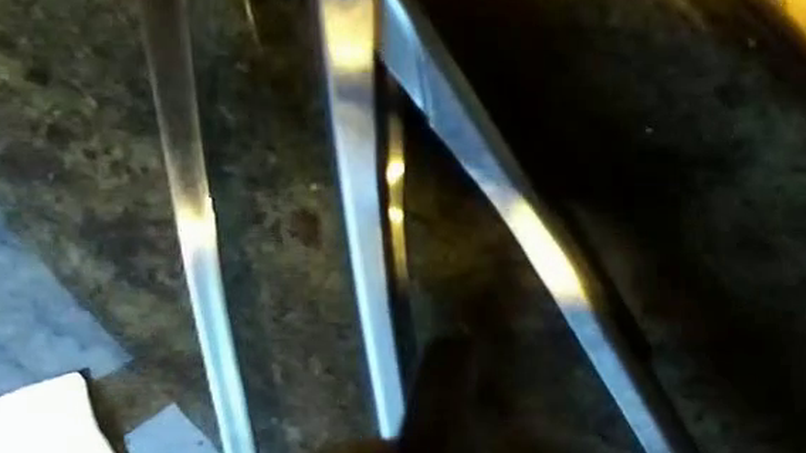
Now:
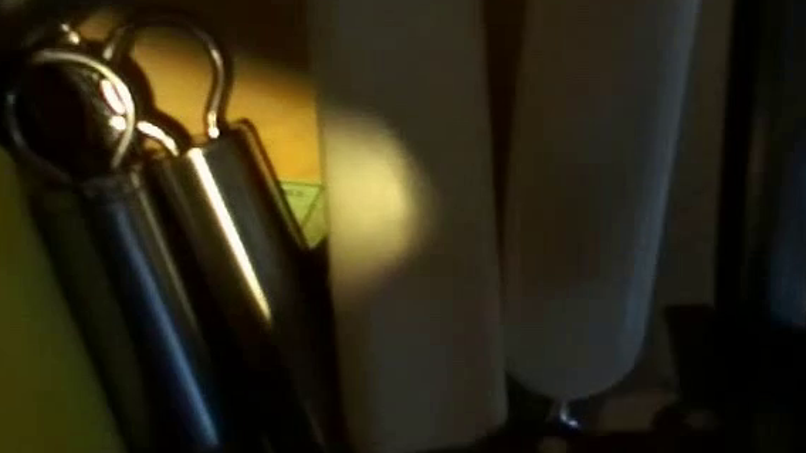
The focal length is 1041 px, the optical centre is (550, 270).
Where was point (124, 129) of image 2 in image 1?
hidden
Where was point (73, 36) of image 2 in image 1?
hidden
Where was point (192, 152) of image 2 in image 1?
hidden
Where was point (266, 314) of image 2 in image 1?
out of view
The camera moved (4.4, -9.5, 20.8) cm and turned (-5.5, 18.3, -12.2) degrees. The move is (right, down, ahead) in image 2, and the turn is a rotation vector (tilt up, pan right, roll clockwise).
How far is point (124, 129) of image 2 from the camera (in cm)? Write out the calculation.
Same point in image 1: hidden, so can't triangulate
Depth ≈ 17.4 cm
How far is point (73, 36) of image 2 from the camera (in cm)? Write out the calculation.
Same point in image 1: hidden, so can't triangulate
Depth ≈ 17.4 cm
